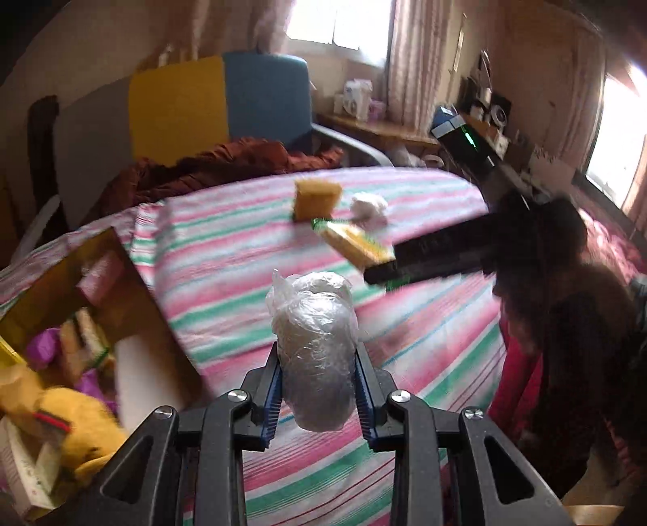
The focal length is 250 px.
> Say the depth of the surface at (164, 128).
Close to 25.8 inches.
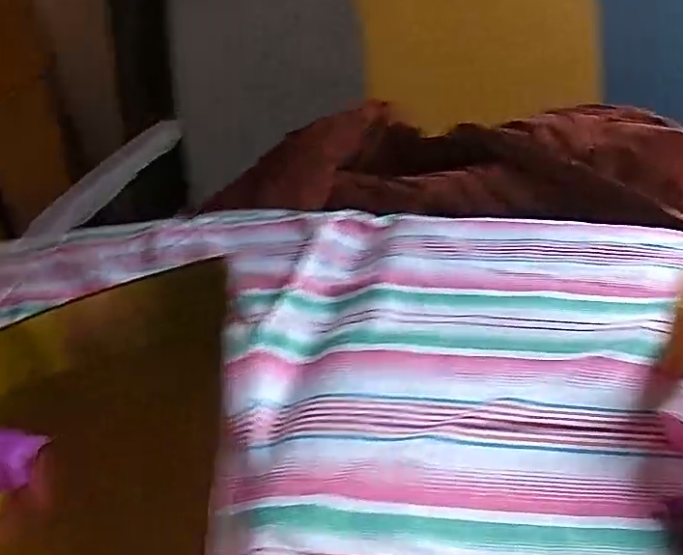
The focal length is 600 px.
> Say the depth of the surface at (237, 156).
Close to 44.0 inches.
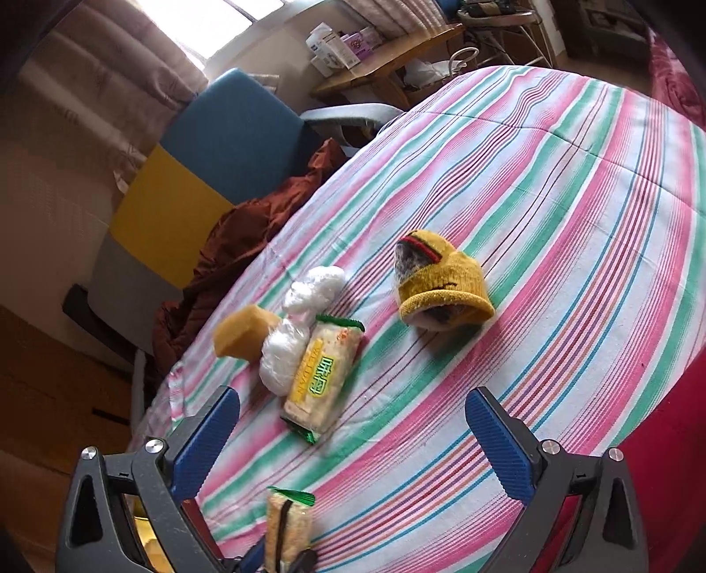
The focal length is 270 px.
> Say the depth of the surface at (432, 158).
Close to 11.2 inches.
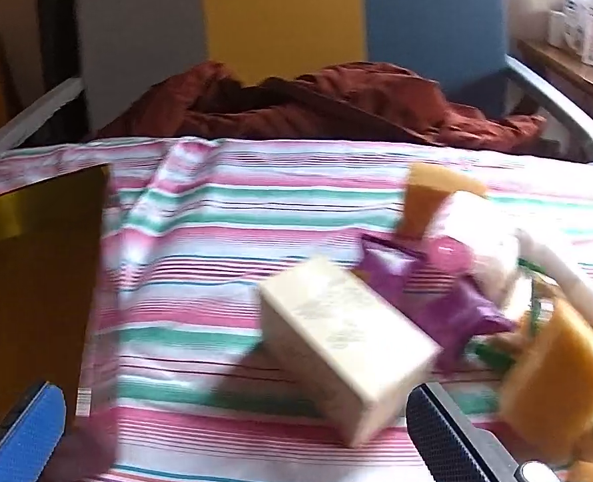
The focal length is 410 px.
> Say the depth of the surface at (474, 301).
Close to 9.7 inches.
